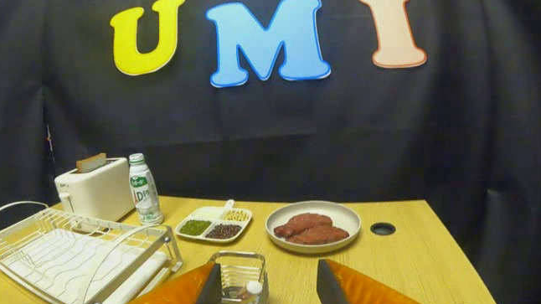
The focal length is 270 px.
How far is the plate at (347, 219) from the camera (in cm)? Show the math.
Physical size ≈ 19.8 cm
Opposite edges: (265, 227), (360, 227)
Size in pixels = 360 - 265 = 95 px
Depth = focal length × physical size / size in pixels = 270 × 19.8 / 95 = 56.3 cm
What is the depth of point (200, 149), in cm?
79.6
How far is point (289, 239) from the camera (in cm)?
49.7
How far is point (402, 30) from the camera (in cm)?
61.7
